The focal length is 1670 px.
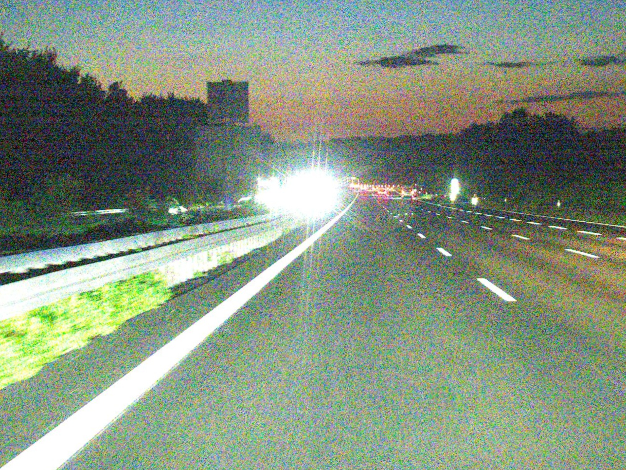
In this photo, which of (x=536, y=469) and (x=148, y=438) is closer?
(x=536, y=469)

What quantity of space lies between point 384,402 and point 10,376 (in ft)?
9.50

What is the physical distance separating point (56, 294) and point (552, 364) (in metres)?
5.05

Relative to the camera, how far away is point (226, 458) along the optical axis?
974 centimetres

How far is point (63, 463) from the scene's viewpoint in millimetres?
9494

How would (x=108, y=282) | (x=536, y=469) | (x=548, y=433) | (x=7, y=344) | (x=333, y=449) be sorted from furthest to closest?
(x=108, y=282)
(x=7, y=344)
(x=548, y=433)
(x=333, y=449)
(x=536, y=469)

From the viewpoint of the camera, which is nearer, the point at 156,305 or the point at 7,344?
the point at 7,344

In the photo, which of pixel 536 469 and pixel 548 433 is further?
pixel 548 433

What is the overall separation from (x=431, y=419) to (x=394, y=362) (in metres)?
3.73

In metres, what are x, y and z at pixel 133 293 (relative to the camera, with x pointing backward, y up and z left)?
(-20.84, -0.72, 2.24)

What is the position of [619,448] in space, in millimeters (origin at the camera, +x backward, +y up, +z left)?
(-10067, -1288, -1861)

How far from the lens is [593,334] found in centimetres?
1837

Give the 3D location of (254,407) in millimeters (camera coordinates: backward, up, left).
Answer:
(-11918, -1224, 418)

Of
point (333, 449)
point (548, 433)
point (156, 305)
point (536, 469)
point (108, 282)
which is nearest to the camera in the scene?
point (536, 469)

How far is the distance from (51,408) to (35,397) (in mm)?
462

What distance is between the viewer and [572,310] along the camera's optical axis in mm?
22266

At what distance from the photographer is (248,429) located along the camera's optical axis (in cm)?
1083

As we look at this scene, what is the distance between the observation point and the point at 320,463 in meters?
9.58

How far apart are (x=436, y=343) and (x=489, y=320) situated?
3.49 m

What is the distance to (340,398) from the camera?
12.5 m

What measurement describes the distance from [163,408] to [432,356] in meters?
4.48

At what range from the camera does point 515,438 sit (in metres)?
10.6

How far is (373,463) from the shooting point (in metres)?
9.57
